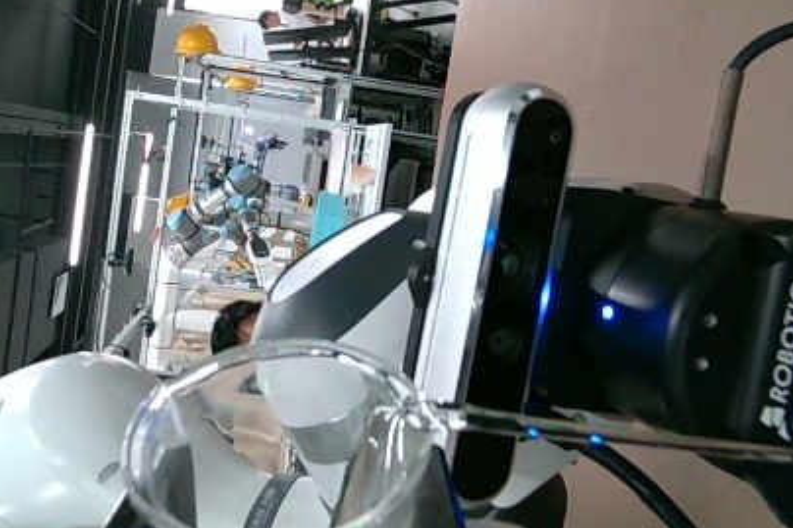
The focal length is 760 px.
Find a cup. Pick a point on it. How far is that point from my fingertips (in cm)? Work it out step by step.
Where the fingertips would meet: pixel (297, 478), depth ≈ 16.4 cm
Cup: pixel (275, 462), depth ≈ 15.7 cm
Forward = object depth - fingertip depth = 15.7 - 16.4 = -0.7 cm
Right of the fingertips ≈ -0.4 cm
Down from the fingertips ≈ -0.6 cm
Total distance = sqrt(forward^2 + right^2 + down^2) = sqrt((-0.7)^2 + (-0.4)^2 + (-0.6)^2) = 1.0 cm
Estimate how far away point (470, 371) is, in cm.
21.2
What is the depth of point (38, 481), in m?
0.438
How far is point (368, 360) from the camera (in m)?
0.149
